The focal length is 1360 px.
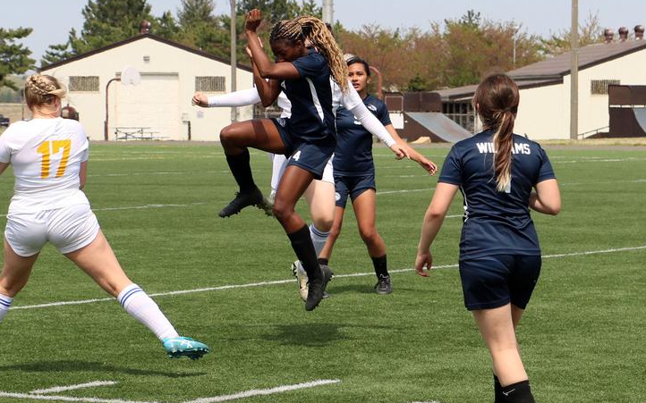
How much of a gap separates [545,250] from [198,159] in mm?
30646

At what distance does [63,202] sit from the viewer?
26.1 feet

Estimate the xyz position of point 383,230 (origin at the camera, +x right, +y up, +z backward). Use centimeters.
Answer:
(83, -40, -1884)

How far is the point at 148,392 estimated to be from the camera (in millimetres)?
7720

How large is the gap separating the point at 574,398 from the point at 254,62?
311 cm

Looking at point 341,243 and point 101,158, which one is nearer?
point 341,243

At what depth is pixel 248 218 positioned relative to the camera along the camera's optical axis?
20.5m

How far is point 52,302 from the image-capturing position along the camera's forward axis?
11470 mm

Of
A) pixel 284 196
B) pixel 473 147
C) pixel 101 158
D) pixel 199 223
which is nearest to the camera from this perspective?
pixel 473 147

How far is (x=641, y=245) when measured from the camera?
1641 cm

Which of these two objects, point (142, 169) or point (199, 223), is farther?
point (142, 169)

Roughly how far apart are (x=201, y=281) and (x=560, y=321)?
398cm

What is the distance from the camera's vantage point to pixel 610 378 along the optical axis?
8.17 meters

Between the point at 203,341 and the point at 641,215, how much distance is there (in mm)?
12566

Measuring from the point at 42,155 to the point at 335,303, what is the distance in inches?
168

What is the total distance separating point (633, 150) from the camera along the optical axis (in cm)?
5407

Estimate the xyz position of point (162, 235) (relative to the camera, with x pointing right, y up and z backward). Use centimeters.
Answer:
(-210, -44, -1783)

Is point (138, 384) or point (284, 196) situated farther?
point (284, 196)

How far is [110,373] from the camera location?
832cm

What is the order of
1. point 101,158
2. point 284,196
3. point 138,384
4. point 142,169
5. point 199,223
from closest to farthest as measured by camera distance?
1. point 138,384
2. point 284,196
3. point 199,223
4. point 142,169
5. point 101,158

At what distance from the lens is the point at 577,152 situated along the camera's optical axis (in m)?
51.8

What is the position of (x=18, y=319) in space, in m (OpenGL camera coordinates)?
(-2.36, -0.91, -10.56)

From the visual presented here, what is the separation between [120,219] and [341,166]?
891 centimetres
